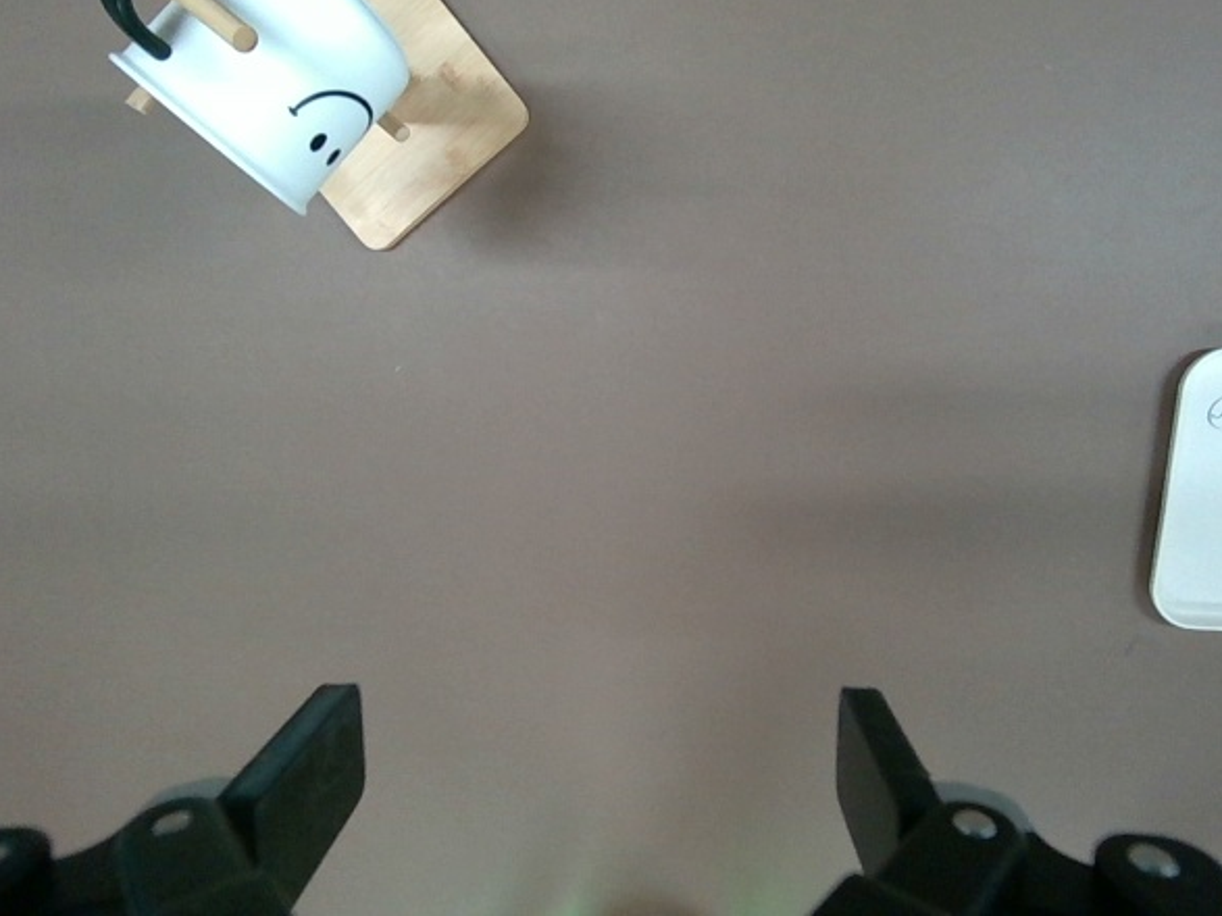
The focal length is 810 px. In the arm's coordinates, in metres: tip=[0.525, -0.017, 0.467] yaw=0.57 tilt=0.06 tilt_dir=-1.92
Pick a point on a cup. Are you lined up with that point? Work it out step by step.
Cup: pixel (286, 105)
Where the gripper would land: (670, 428)
Error right in the image ≈ -0.149 m
Error up in the image ≈ 0.174 m
Image right, in the arm's axes = (cos(yaw), sin(yaw)) = (cos(0.57), sin(0.57)) = (0.842, 0.540)
Image up, in the arm's axes = (-sin(yaw), cos(yaw)) = (-0.540, 0.842)
Move = error right × image right + error up × image up = -0.149 × (0.842, 0.540) + 0.174 × (-0.540, 0.842) = (-0.219, 0.066) m
Target = tip + move = (0.525, -0.017) + (-0.219, 0.066) = (0.306, 0.049) m
Distance to move = √((-0.219)² + 0.066²) = 0.229 m
Lined up (within 0.02 m)? 0.229 ≥ 0.02, so no
